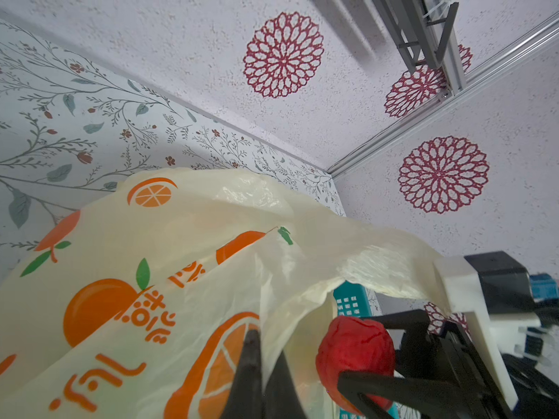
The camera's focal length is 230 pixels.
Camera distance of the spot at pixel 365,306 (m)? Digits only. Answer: 0.423
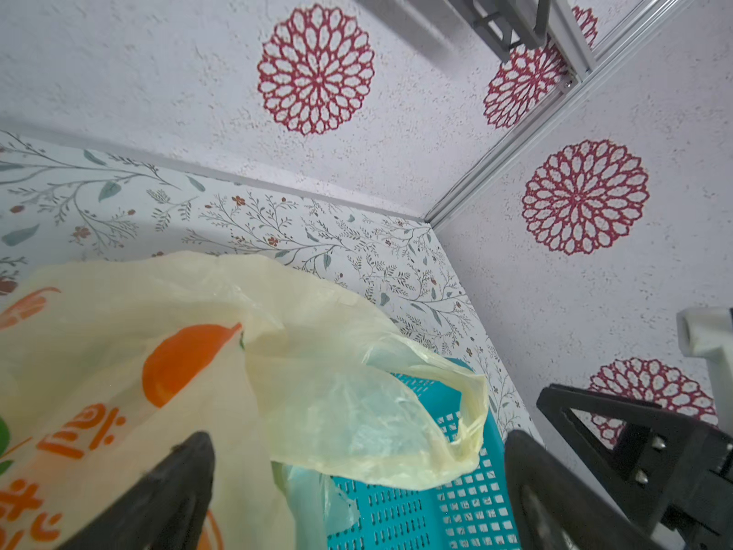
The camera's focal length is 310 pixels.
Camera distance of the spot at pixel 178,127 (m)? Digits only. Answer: 0.413
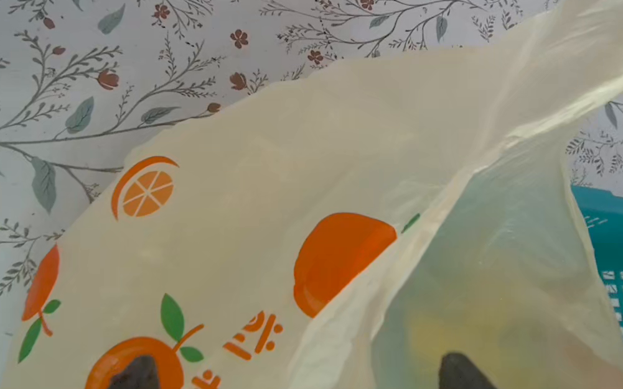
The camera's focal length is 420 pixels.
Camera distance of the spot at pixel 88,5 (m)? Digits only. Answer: 0.325
